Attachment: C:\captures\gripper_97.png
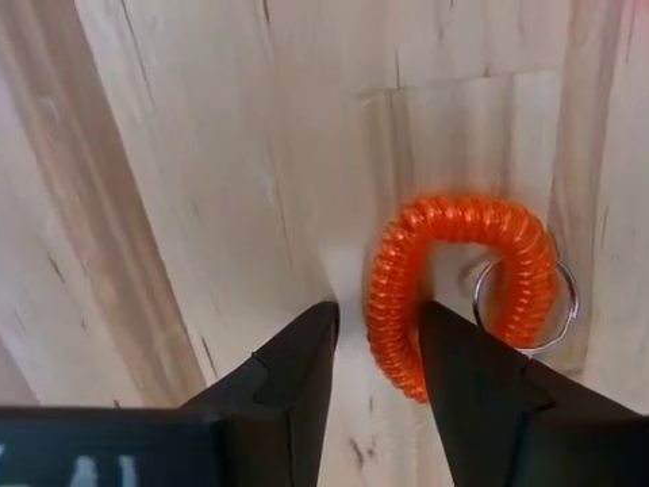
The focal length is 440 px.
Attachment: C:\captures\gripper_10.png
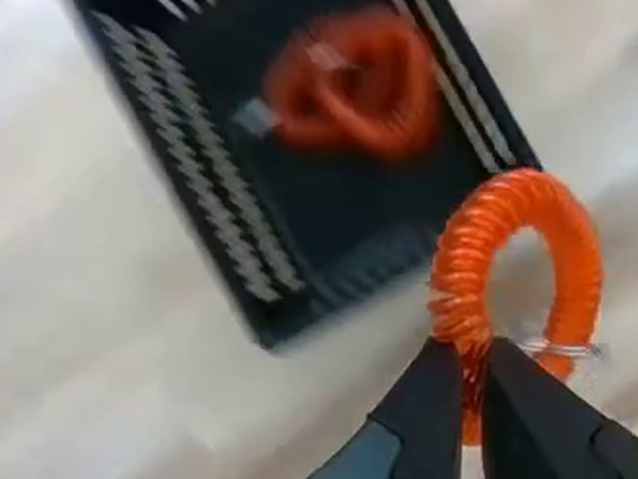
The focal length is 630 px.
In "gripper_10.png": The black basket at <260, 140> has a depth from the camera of 27.4 cm.
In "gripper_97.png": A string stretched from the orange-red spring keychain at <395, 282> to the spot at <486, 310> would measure 2.2 cm.
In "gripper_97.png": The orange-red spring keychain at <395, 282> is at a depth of 7.7 cm.
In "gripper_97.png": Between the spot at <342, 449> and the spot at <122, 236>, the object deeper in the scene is the spot at <342, 449>.
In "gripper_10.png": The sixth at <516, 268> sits 25.3 cm from the camera.
